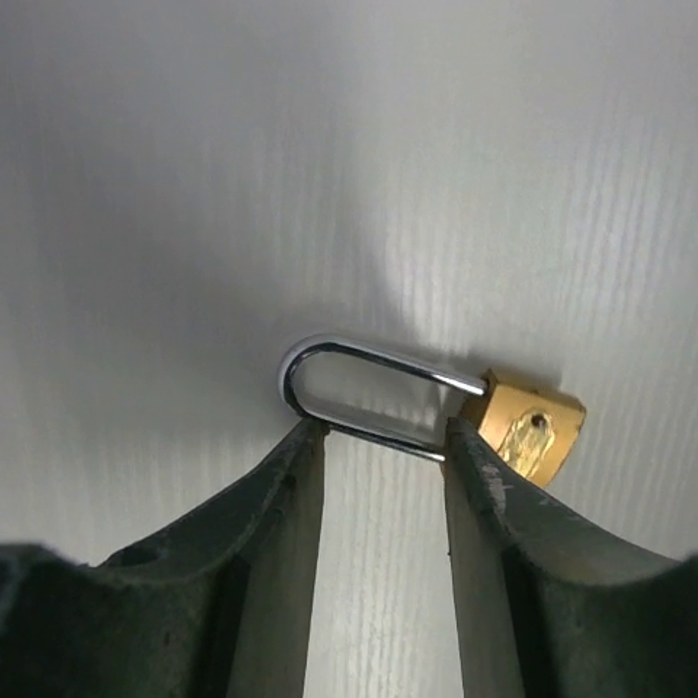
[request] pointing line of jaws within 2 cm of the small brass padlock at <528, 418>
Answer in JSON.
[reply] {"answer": false}
